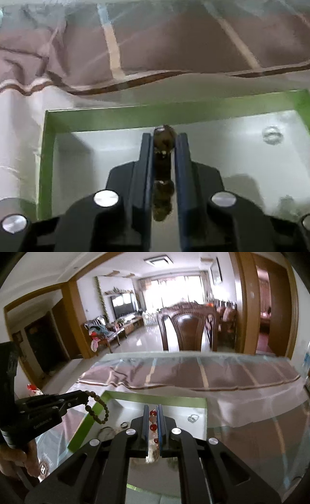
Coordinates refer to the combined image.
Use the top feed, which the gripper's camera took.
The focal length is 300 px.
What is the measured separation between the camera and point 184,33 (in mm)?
458

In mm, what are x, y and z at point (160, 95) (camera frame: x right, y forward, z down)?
(7, 369, -38)

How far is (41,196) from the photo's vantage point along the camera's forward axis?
208 millimetres

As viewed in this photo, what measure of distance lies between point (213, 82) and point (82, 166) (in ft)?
0.669

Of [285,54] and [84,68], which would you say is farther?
[285,54]

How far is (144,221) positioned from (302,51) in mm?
482

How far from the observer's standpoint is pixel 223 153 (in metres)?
0.322

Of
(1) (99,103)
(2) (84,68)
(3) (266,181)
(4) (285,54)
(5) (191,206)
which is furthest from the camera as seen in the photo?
(4) (285,54)

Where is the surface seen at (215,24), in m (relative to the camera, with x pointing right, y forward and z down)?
(0.104, 0.481, -0.172)

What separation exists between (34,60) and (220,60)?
270 millimetres

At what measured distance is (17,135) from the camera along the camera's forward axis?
0.309m

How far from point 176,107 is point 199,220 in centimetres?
20.6

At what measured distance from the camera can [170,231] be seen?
26.8cm

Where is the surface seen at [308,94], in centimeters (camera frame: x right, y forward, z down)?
(16.9, 29.5, -2.8)

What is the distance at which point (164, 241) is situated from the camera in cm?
26.1

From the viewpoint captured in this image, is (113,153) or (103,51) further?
(103,51)

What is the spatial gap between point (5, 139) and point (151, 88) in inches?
7.49

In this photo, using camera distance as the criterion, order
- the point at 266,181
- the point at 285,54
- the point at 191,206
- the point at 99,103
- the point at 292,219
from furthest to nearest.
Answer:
the point at 285,54, the point at 99,103, the point at 266,181, the point at 292,219, the point at 191,206

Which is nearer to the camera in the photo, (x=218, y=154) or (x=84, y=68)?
(x=218, y=154)

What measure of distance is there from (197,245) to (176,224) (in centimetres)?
21.1

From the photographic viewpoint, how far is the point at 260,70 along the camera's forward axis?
1.370 feet

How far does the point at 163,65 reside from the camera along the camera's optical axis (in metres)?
0.407

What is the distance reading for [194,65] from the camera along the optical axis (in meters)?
0.413
